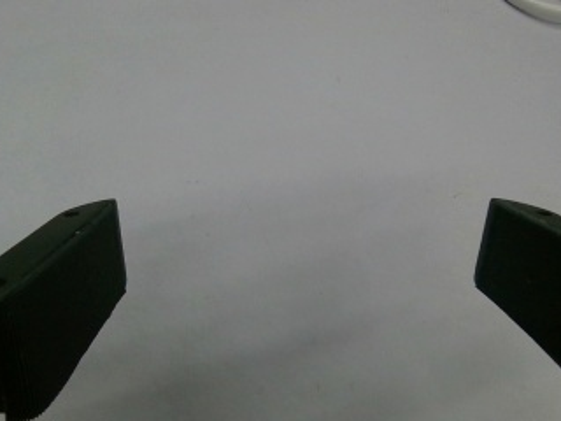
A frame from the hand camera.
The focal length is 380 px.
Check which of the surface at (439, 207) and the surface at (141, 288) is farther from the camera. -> surface at (439, 207)
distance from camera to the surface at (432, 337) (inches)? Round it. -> 5
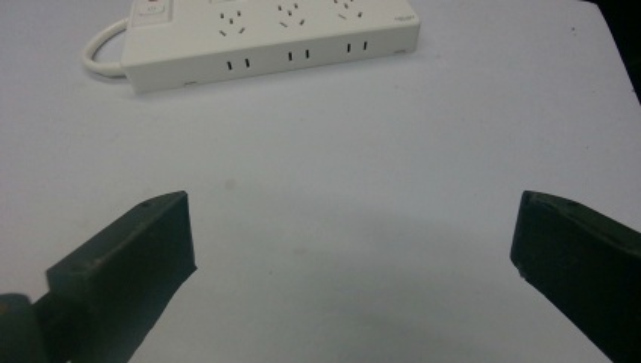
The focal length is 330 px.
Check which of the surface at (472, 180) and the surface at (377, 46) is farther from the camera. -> surface at (377, 46)
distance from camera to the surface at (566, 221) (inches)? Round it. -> 3
